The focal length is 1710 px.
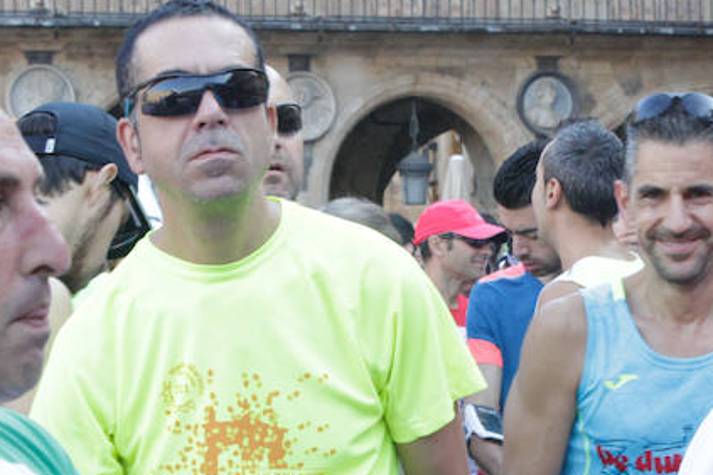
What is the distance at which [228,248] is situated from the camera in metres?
3.15

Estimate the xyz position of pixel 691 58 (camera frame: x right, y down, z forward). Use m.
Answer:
(4.56, -2.44, 23.38)

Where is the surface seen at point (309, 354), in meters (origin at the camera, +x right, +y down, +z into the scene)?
(-0.08, 0.21, 3.08)

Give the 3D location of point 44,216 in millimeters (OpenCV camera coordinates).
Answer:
(-342, -23, 1886)

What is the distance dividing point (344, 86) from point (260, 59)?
63.9 ft

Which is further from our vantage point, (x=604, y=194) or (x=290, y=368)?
(x=604, y=194)

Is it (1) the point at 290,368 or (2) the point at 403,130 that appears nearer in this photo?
(1) the point at 290,368

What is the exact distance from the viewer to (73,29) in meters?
21.9

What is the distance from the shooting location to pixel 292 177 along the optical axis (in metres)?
4.93

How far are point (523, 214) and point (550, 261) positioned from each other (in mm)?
365

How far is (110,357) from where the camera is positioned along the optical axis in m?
3.11

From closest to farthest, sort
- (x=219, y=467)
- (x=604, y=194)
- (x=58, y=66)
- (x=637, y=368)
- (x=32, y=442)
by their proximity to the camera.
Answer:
(x=32, y=442) → (x=219, y=467) → (x=637, y=368) → (x=604, y=194) → (x=58, y=66)

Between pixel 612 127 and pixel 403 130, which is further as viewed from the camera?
pixel 403 130

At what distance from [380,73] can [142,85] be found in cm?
1960

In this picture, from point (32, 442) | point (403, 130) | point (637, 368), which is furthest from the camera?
point (403, 130)

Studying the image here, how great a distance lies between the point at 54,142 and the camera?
3.78m

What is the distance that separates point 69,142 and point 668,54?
2022 cm

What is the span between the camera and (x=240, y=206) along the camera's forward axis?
10.2 ft

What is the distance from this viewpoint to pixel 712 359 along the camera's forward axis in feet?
12.0

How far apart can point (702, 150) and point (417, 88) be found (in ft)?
62.6

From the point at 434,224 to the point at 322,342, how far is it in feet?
16.5

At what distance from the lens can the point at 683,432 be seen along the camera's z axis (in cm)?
355

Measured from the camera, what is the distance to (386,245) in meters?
3.25
